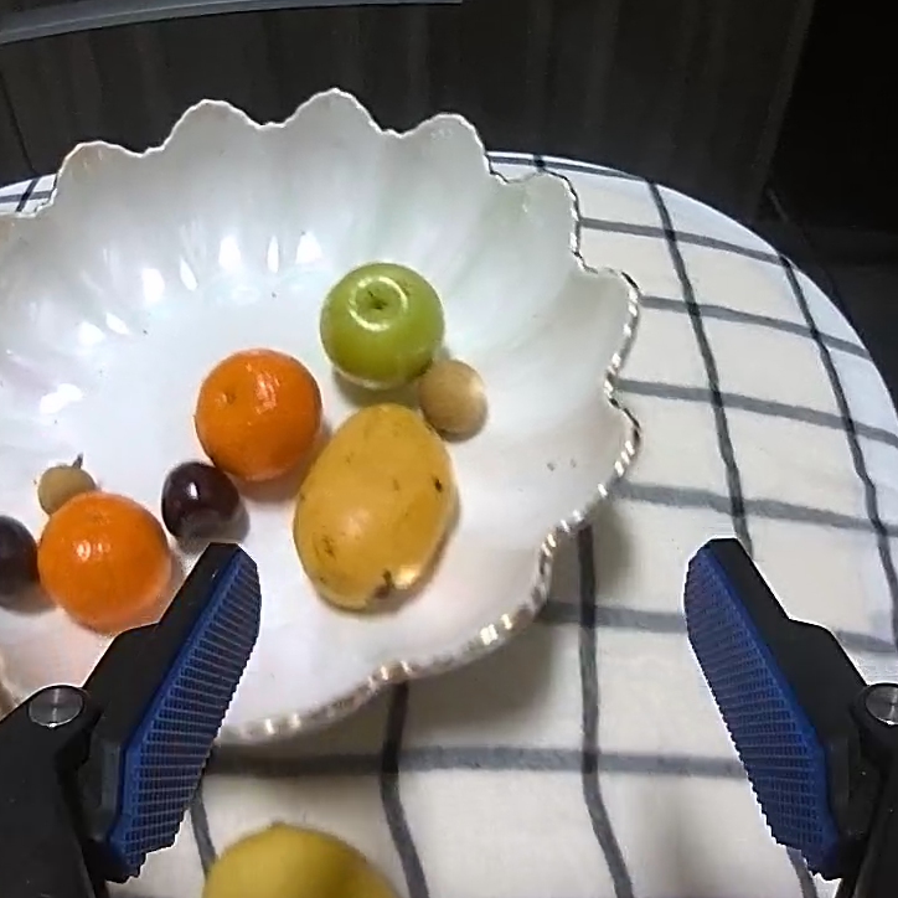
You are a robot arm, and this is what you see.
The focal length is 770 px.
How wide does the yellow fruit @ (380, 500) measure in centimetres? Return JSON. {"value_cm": 4.8}
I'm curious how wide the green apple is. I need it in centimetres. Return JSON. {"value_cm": 4.6}
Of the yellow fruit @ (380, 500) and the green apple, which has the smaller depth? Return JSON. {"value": "yellow fruit"}
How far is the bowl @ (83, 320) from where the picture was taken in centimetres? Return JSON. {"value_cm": 31.5}
